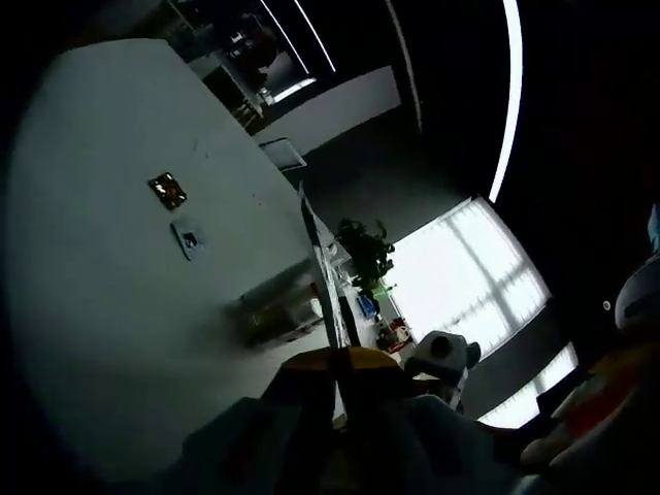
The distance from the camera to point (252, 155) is 0.82 m.
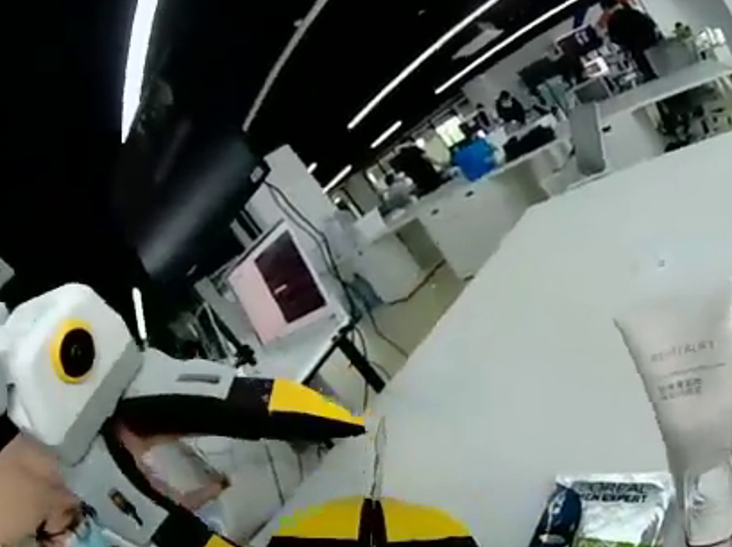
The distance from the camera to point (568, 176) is 2.60 m.
